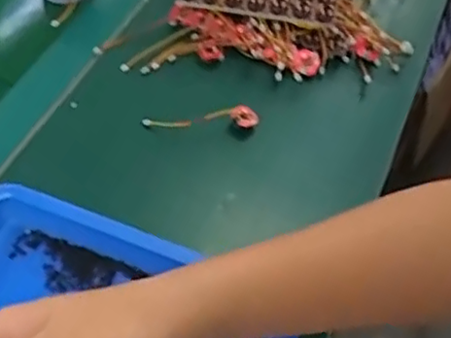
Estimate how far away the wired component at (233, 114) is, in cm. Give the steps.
Edge pixels: (141, 120), (259, 121)
True size ≈ 9.1 cm
Size in pixels = sqrt((259 - 141)^2 + (121 - 120)^2) = 118 px
Focal length ≈ 630 px
Distance from the camera = focal length * true size / size in pixels = 630 * 9.1 / 118 = 48.6 cm
